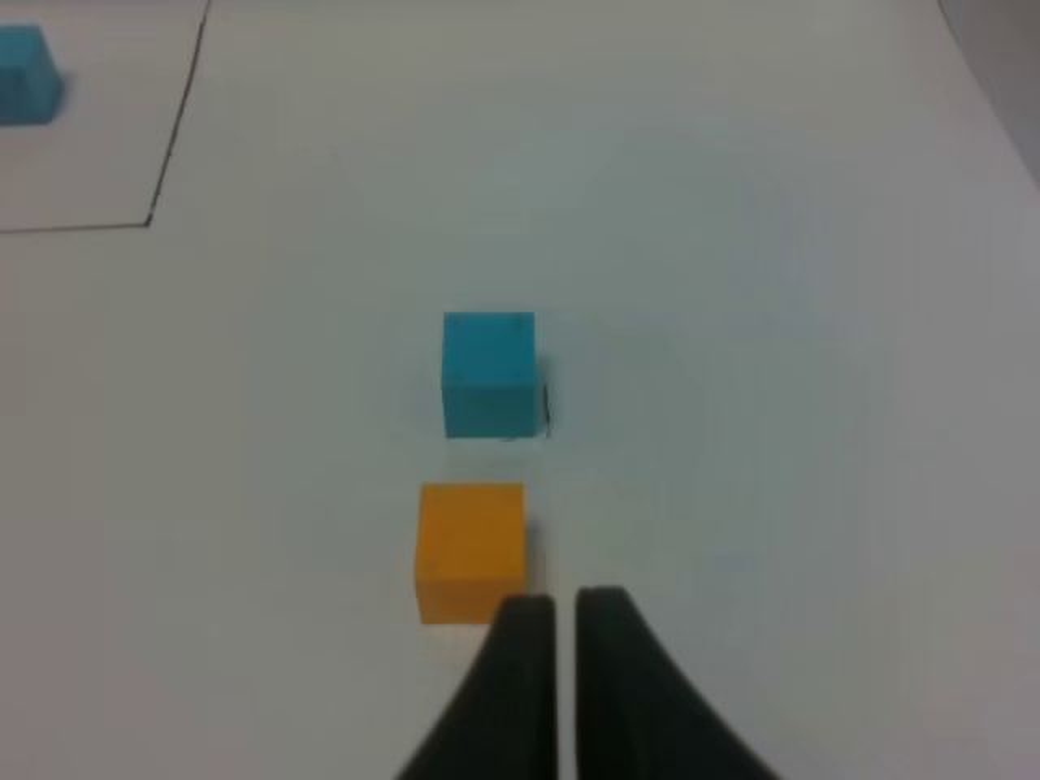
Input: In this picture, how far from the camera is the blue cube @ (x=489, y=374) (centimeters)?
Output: 41.6 centimeters
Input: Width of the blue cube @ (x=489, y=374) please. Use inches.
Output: 1.6 inches
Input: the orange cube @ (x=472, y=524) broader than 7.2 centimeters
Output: nope
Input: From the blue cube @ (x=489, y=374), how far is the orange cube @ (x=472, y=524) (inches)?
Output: 2.9 inches
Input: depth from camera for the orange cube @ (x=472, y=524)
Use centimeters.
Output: 37.2 centimeters
